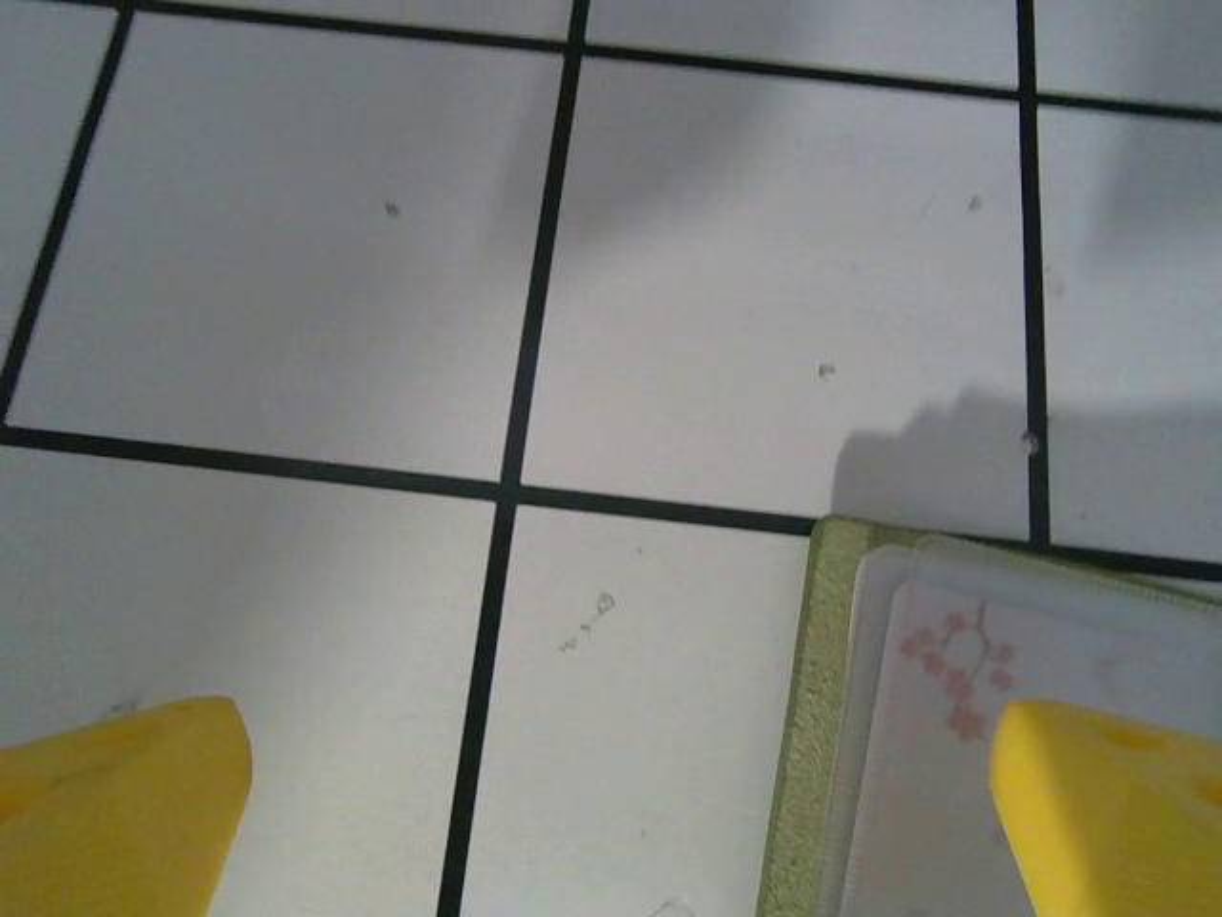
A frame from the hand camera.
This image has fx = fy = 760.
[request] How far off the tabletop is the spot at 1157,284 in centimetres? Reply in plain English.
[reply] Its height is 0.0cm.
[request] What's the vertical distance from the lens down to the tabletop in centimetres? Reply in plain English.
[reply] It's 13.9cm up.
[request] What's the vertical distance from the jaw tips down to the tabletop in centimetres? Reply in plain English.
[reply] The tips are 3.9cm up.
